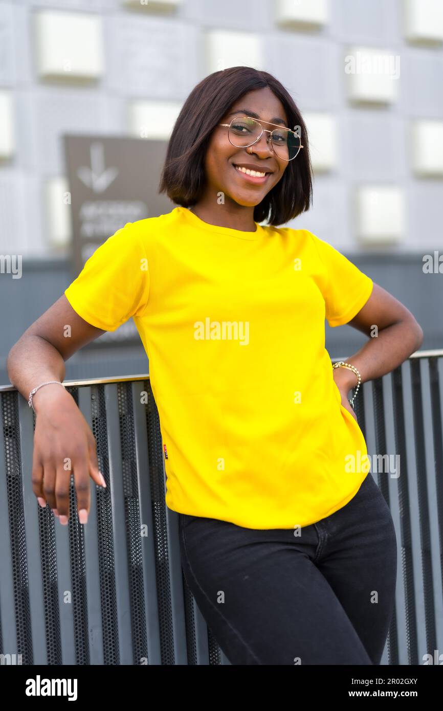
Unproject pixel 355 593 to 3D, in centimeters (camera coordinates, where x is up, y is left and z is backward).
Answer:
(-39, -22, -115)

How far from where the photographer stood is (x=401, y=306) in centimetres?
148

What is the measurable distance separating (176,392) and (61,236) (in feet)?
13.2

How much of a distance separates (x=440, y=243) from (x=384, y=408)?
5337mm

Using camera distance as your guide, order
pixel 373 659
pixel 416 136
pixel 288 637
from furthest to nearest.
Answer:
pixel 416 136 > pixel 373 659 > pixel 288 637

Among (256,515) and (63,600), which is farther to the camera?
(63,600)

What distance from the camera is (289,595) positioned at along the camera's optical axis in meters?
1.04

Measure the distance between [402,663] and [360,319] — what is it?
2.71ft

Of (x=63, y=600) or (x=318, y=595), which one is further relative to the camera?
(x=63, y=600)

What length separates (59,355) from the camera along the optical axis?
113cm

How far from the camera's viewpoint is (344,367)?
1455 mm

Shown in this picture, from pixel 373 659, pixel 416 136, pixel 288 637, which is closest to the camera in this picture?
pixel 288 637

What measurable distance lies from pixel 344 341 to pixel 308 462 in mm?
4942

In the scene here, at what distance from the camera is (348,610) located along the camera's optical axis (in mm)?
1161

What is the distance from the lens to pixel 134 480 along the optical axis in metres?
1.36

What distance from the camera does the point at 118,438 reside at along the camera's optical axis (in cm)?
134

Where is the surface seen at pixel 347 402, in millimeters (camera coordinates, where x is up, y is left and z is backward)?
(-89, -240, -1353)

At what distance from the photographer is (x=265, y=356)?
3.67 feet

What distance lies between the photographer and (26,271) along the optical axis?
4.81 metres

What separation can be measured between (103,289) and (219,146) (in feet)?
1.09

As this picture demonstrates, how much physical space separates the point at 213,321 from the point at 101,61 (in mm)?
4446

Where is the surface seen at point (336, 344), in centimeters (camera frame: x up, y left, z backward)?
(9, -96, -590)
